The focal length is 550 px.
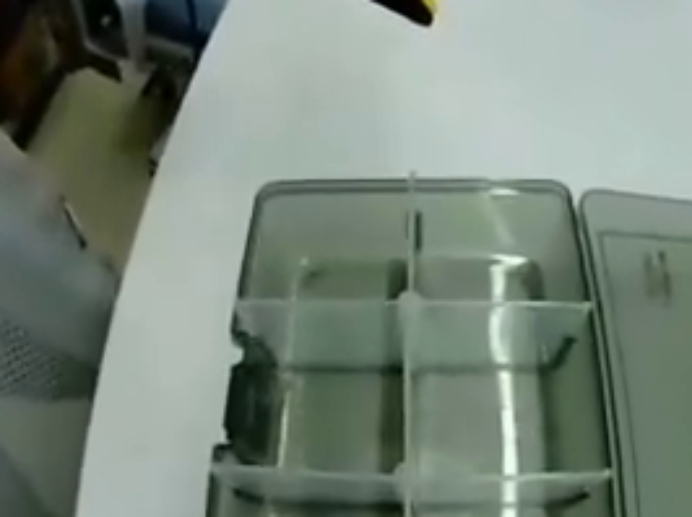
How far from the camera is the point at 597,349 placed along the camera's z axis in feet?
0.51

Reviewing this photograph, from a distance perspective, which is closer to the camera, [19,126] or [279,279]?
[279,279]

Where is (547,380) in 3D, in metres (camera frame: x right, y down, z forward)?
(0.074, 0.045, 0.190)

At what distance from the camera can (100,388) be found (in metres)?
0.22

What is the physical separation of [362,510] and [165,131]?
1406mm

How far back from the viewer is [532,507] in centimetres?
16.8

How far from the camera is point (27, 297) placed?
216mm

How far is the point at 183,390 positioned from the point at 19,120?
1.67m

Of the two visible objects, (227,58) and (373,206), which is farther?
(227,58)

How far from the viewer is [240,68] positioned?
1.066 ft

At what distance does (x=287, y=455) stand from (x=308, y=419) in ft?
0.05

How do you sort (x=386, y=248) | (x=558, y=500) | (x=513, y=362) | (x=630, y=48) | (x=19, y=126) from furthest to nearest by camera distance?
1. (x=19, y=126)
2. (x=630, y=48)
3. (x=386, y=248)
4. (x=513, y=362)
5. (x=558, y=500)

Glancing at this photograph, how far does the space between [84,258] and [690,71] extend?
362mm

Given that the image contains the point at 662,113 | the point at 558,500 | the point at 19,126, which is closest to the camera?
the point at 558,500

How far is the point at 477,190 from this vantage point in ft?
0.63

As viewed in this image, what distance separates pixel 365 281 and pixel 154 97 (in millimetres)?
1490

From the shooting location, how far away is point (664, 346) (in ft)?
0.55

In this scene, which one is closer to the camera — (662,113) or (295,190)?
(295,190)

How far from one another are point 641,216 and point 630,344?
0.05 meters

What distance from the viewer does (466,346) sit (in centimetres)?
18.9

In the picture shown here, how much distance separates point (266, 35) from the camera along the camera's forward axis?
34.3 cm

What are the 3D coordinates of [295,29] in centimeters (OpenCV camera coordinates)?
(-3.6, -15.1, 34.1)

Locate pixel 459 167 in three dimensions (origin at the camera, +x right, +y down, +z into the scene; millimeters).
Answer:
(53, -44, 257)
